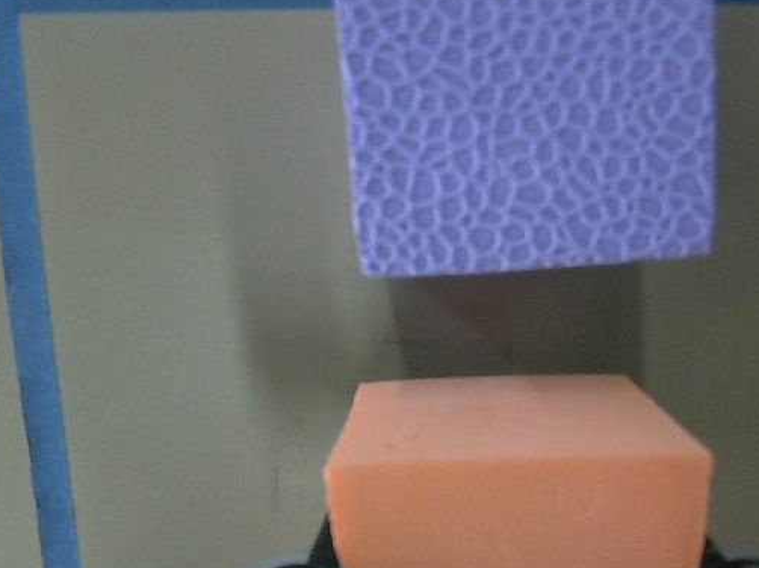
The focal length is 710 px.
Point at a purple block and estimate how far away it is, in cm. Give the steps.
Location: (529, 123)
Edges: (346, 128), (715, 128)
Size in pixels = 715 - 346 = 369 px
Physical size: about 5.8 cm
Depth = focal length * physical size / size in pixels = 710 * 5.8 / 369 = 11.2 cm
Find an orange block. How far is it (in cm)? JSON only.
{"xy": [517, 524], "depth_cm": 11.8}
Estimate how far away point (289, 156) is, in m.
0.172
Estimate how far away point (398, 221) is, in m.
0.113
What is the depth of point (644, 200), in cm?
11.4
